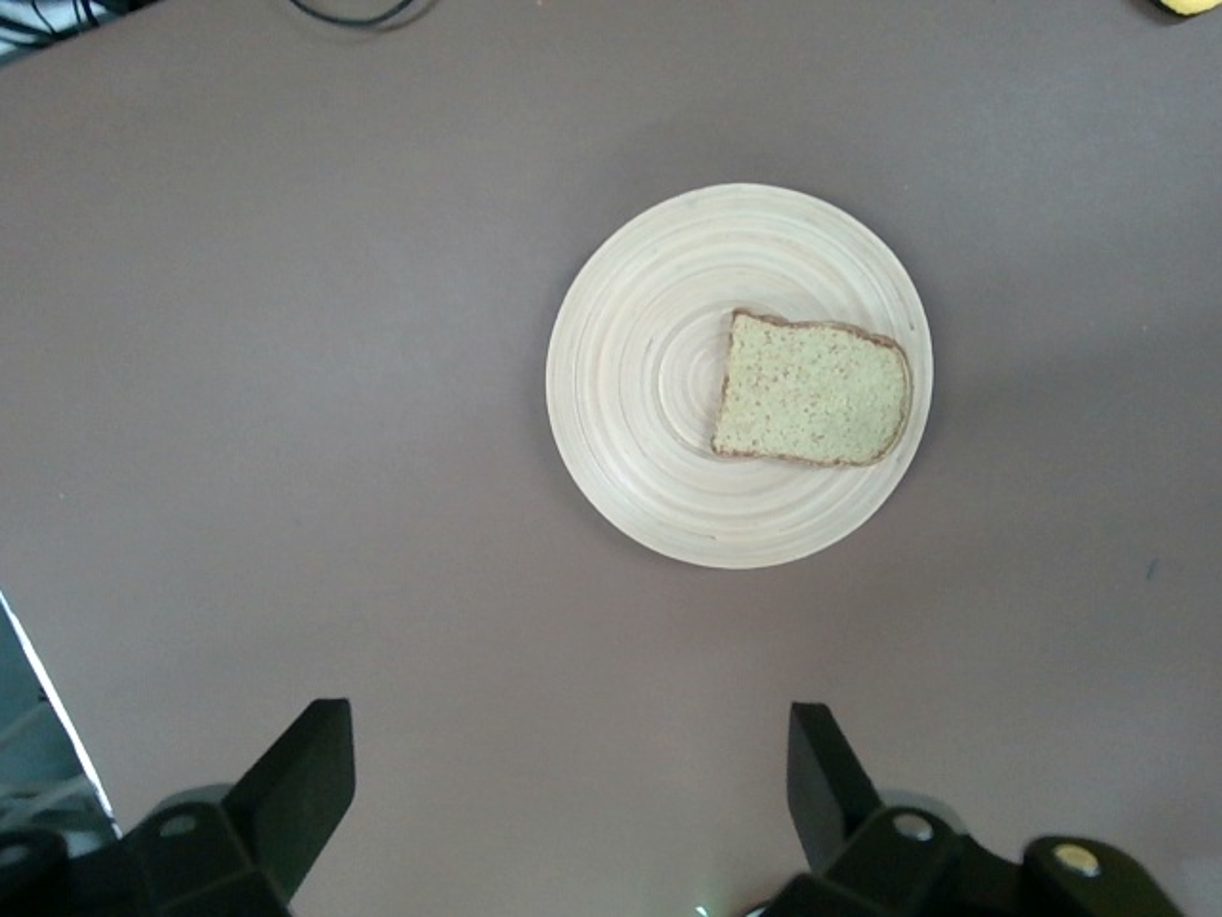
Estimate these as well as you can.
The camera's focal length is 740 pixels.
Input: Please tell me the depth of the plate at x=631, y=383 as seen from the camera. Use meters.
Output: It's about 0.618 meters away.
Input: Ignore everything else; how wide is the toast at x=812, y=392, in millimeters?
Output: That'd be about 146 millimeters.
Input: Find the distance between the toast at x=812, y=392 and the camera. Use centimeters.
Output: 58.3 centimeters or so.
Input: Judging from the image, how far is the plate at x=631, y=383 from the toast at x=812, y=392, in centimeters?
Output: It comes to 14.7 centimeters.
